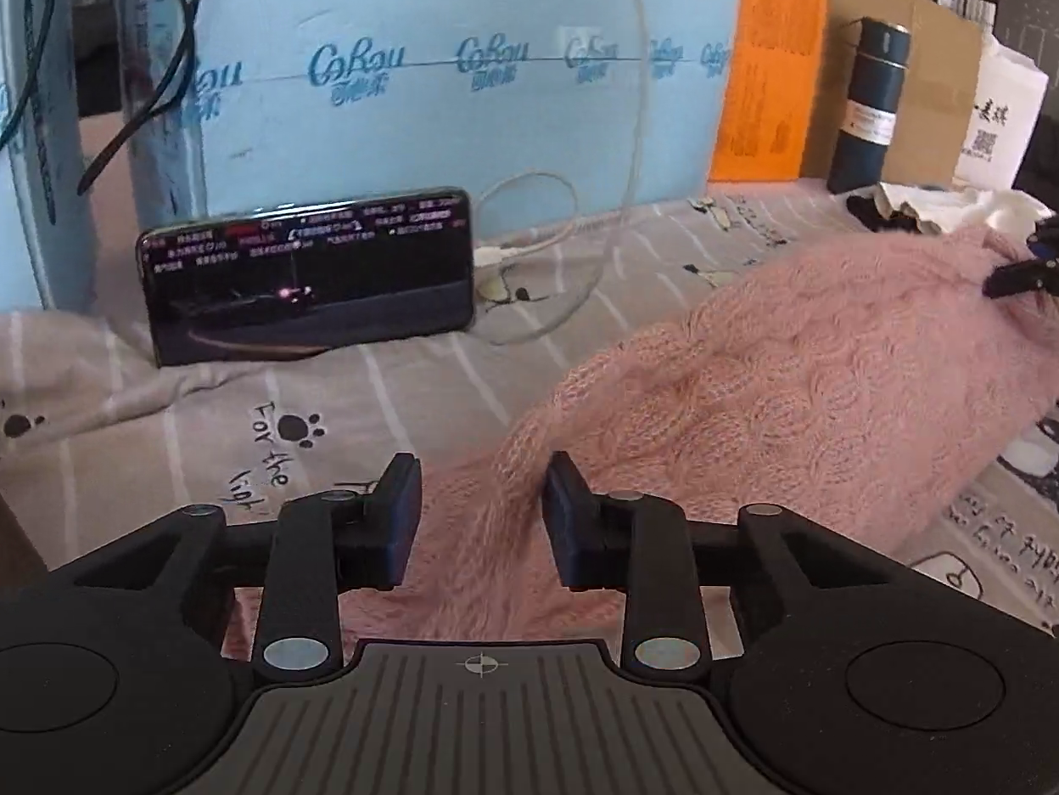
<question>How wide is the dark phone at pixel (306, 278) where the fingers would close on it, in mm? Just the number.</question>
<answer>69</answer>
